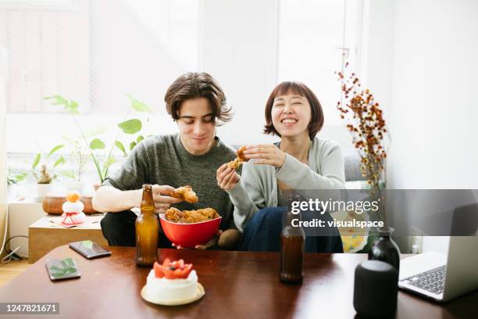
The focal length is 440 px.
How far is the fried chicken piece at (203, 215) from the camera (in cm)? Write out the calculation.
Opposite edges: (183, 217), (218, 213)
True size parallel to the image plane ≈ 13.6 cm
Size in pixels = √((218 - 183)² + (217 - 213)²) = 35 px
Distance from the camera = focal length · true size / size in pixels = 440 · 13.6 / 35 = 171.0 cm
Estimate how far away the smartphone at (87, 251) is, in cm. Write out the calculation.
Opposite edges: (68, 244), (111, 253)
True size parallel to the image plane ≈ 15.5 cm
Size in pixels = √((111 - 68)² + (253 - 244)²) = 44 px
Distance from the camera = focal length · true size / size in pixels = 440 · 15.5 / 44 = 155.0 cm
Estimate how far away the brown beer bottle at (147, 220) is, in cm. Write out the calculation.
Opposite edges: (146, 184), (146, 267)
True size parallel to the image plane ≈ 26.4 cm
Size in pixels = 267 - 184 = 83 px
Distance from the camera = focal length · true size / size in pixels = 440 · 26.4 / 83 = 140.0 cm
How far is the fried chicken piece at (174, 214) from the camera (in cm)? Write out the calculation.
Opposite edges: (164, 215), (183, 215)
True size parallel to the image plane ≈ 7.3 cm
Size in pixels = 183 - 164 = 19 px
Distance from the camera = focal length · true size / size in pixels = 440 · 7.3 / 19 = 169.1 cm
